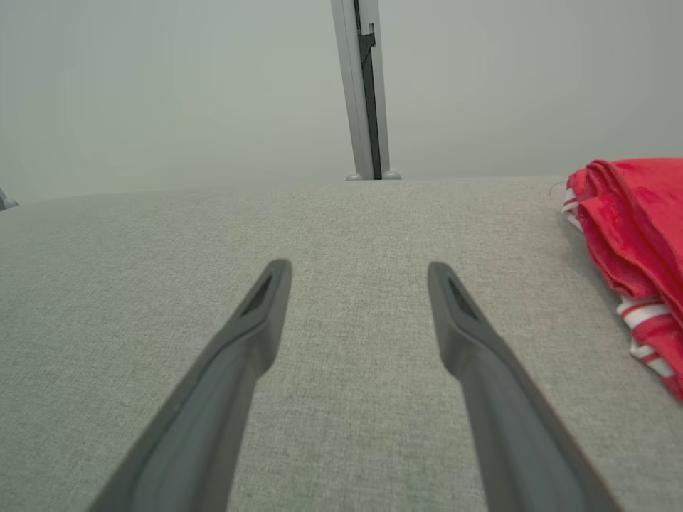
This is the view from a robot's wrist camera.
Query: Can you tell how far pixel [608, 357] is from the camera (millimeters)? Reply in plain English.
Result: The z-distance from the camera to pixel [608, 357] is 171mm.
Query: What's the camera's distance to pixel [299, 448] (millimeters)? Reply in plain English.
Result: The camera is separated from pixel [299, 448] by 164mm.
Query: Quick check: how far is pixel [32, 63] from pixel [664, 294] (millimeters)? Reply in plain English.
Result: The distance of pixel [32, 63] from pixel [664, 294] is about 1046mm.
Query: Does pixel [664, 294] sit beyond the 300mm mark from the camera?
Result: no
